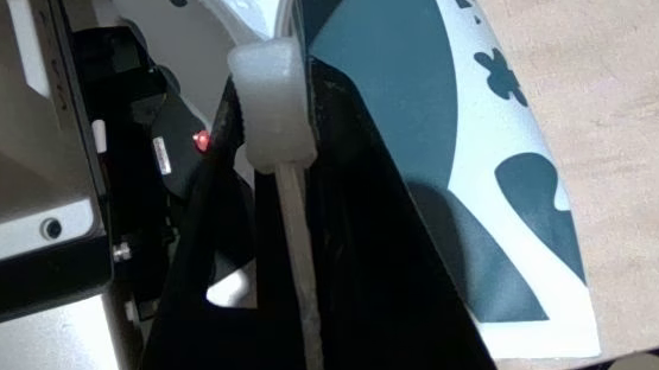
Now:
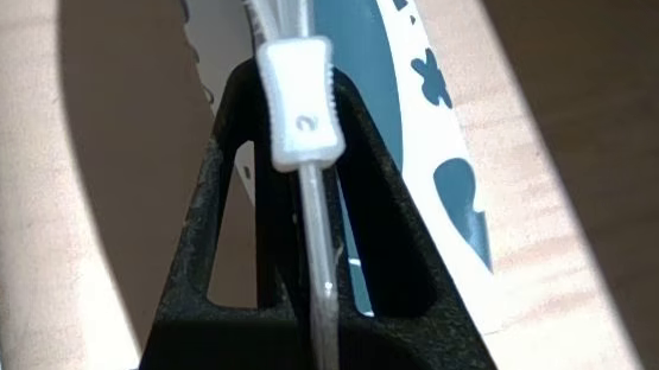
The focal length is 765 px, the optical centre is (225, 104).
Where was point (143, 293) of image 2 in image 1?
hidden
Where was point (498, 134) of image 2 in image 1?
out of view
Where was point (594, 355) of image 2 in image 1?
out of view
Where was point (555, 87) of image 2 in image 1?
out of view
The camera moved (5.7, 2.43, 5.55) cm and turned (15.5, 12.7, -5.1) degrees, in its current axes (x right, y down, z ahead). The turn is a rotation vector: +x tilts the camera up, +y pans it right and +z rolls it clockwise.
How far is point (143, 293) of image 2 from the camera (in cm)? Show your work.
In image 1: hidden, so can't triangulate
Depth ≈ 25.1 cm
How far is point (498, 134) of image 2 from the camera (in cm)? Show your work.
In image 1: out of view, so can't triangulate
Depth ≈ 29.3 cm
